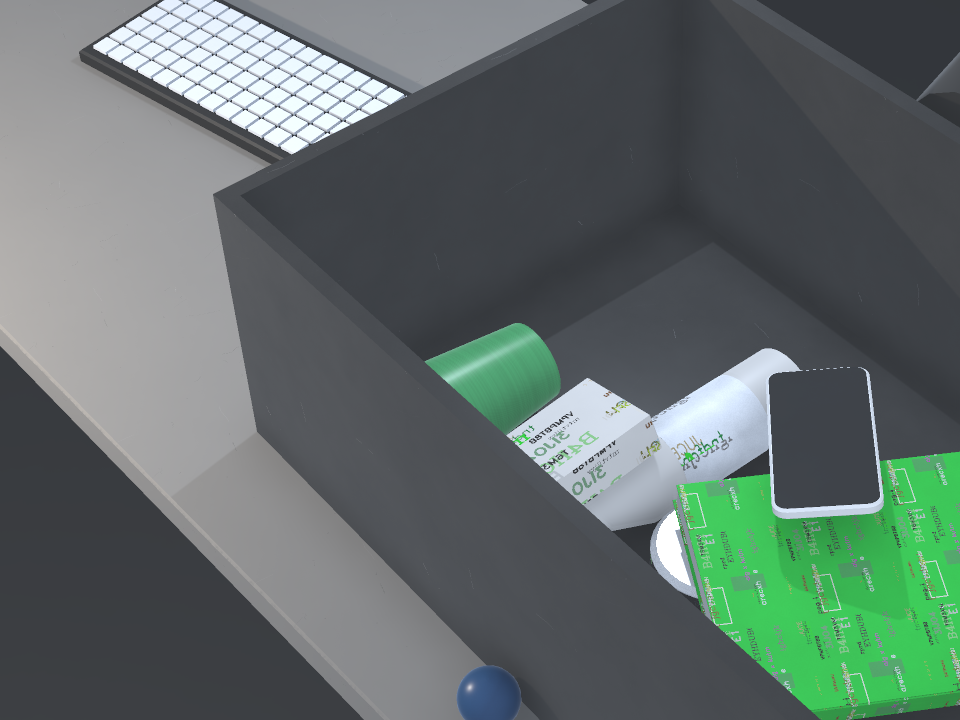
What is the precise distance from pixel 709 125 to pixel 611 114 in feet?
0.26

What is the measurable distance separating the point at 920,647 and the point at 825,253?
1.113 ft

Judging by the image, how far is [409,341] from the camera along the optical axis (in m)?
1.47

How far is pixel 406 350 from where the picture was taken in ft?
3.85

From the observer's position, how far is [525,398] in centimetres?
137.3

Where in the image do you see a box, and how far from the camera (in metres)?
[588,439], 1.297 metres

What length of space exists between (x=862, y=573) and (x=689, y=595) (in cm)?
10.8

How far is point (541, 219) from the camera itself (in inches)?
58.54

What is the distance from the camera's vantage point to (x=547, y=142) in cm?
144.2

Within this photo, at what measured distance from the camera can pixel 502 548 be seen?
1.17 metres

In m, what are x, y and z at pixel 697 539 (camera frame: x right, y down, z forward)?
(0.136, 0.112, 1.264)

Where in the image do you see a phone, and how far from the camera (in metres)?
(823, 444), 1.290 metres

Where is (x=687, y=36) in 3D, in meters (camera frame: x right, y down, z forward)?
(0.151, -0.235, 1.467)

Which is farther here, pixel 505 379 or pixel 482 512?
pixel 505 379

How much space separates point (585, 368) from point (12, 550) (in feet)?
3.48

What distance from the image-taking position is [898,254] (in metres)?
1.39

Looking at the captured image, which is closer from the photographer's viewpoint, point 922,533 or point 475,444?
point 475,444

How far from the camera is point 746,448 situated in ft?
4.43

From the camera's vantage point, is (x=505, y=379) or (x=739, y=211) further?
(x=739, y=211)
